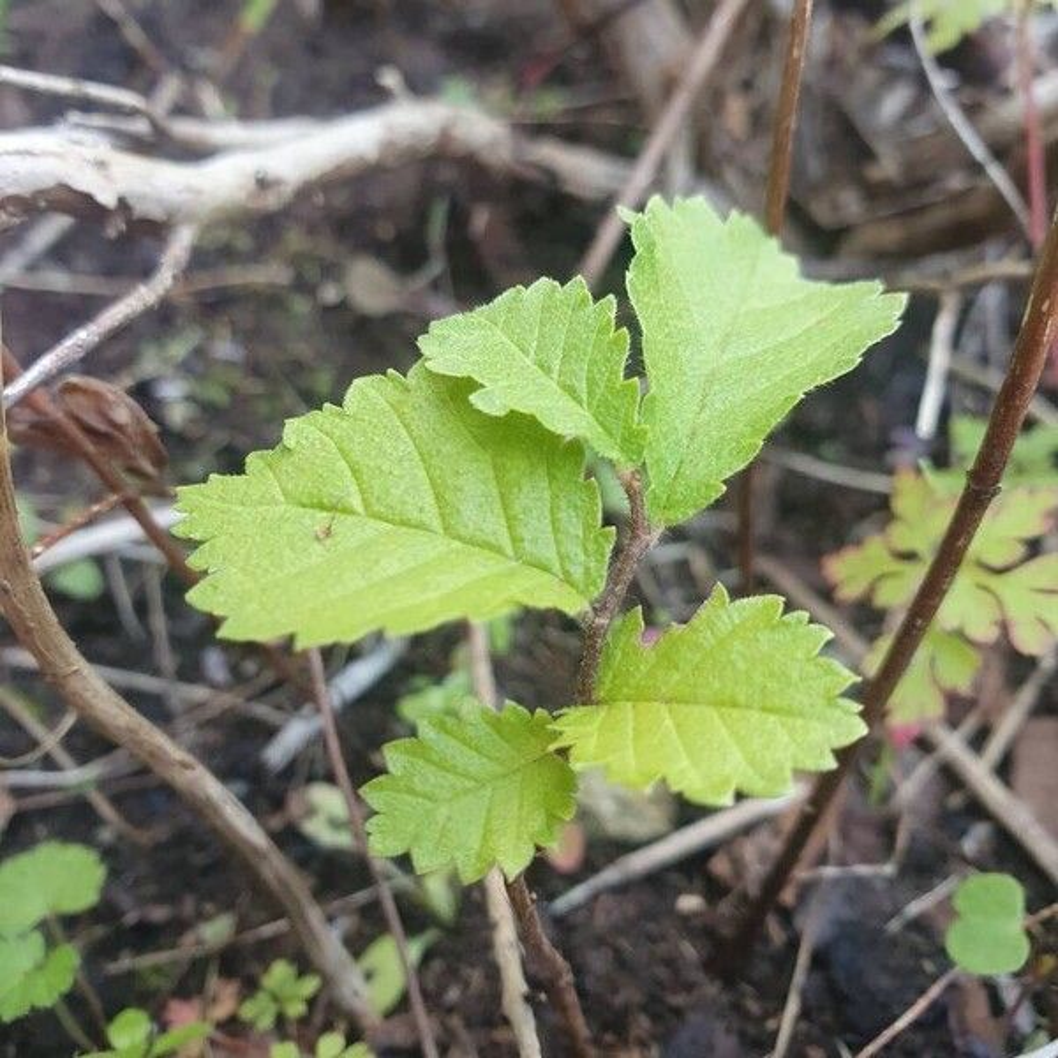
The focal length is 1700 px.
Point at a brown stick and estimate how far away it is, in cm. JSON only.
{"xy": [371, 859], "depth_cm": 35.7}
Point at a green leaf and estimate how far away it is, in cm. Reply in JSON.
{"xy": [397, 521], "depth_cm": 27.2}
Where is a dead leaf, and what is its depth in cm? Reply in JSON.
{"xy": [97, 425], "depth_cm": 31.9}
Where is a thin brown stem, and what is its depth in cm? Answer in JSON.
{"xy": [614, 586], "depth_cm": 27.1}
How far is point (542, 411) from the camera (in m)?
0.273
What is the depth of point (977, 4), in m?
0.401
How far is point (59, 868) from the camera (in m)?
0.345
